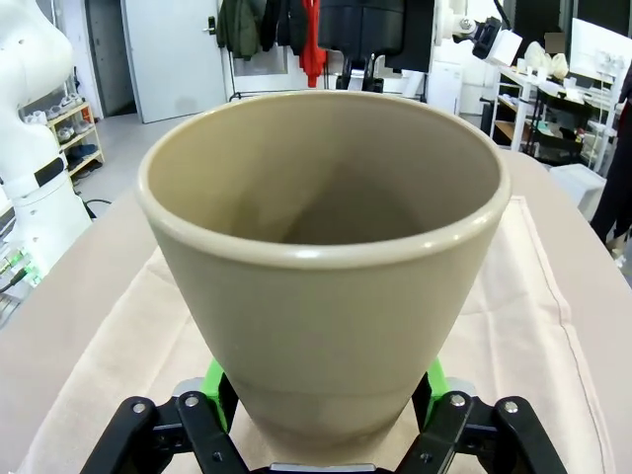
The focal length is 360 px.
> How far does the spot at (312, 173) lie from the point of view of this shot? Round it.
12 cm
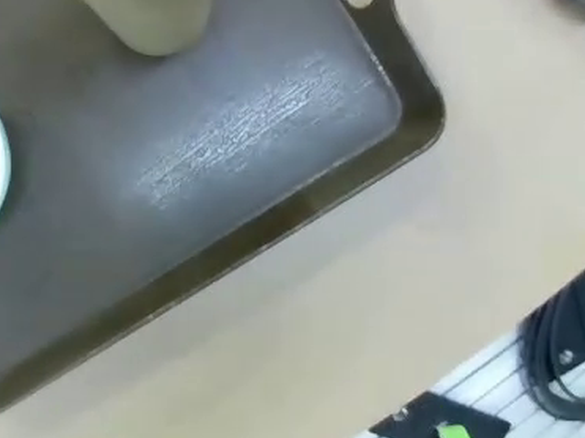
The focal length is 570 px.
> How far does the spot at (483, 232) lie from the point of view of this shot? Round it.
40 cm
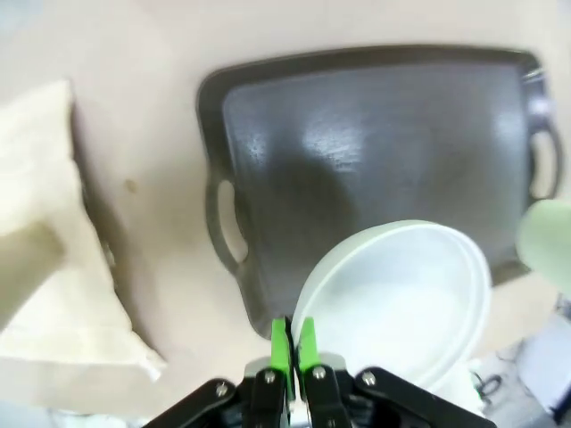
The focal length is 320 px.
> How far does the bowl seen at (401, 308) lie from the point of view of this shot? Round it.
17 cm
